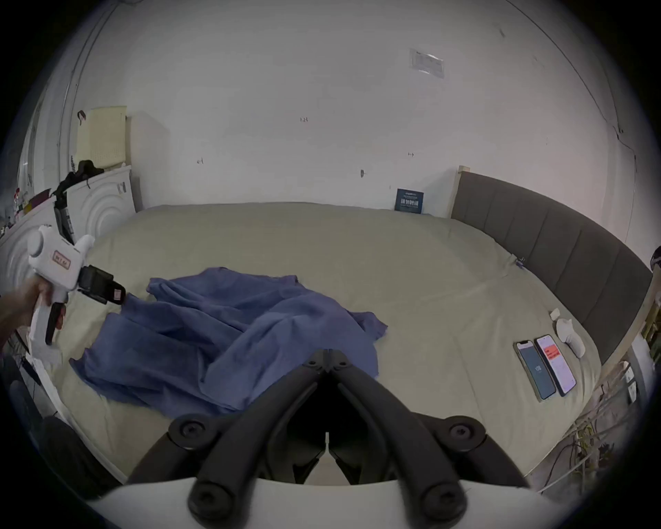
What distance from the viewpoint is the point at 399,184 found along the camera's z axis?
104.4 centimetres

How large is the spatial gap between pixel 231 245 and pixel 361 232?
1.391 feet

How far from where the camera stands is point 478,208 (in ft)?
2.55

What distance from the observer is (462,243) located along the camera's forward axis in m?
0.64

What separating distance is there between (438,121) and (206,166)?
1411 mm

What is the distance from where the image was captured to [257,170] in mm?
980

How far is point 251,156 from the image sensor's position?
93.7cm

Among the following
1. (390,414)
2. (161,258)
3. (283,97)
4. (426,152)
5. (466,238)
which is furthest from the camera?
(426,152)

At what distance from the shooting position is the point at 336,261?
48.1 centimetres

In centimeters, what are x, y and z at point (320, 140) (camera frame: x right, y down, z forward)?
(-5.3, -66.8, 91.4)

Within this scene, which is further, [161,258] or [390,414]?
[161,258]

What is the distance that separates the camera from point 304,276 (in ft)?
1.36

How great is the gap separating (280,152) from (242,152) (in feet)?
0.73

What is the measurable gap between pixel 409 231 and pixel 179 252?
802 millimetres

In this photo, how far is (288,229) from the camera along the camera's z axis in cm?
64.7

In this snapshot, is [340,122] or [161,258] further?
[340,122]

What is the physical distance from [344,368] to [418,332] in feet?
0.87

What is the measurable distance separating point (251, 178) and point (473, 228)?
1214 millimetres

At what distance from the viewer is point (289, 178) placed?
101.6cm

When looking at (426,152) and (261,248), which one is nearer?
(261,248)

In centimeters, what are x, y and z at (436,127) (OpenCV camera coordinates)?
(62.2, -80.5, 85.2)

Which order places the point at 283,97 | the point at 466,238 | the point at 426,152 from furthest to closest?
1. the point at 426,152
2. the point at 283,97
3. the point at 466,238

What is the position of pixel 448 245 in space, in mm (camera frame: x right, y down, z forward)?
(422, -70, 619)
